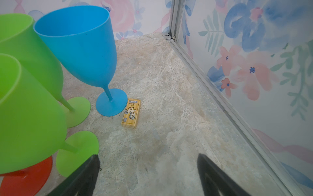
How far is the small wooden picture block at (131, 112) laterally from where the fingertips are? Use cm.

3.3cm to the left

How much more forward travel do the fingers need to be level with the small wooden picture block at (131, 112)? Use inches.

5.2in

